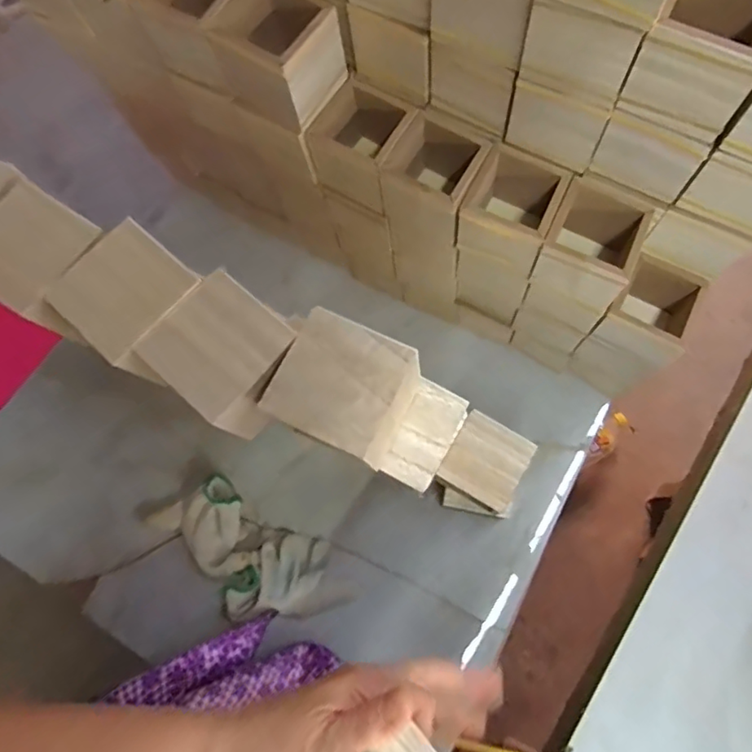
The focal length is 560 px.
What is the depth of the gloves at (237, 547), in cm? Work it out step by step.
Edges: (147, 516), (305, 614)
Real size: about 25.9 cm
Size in pixels = sqrt((305 - 147)^2 + (614 - 516)^2) = 186 px
Depth = focal length * real size / size in pixels = 560 * 25.9 / 186 = 78.0 cm
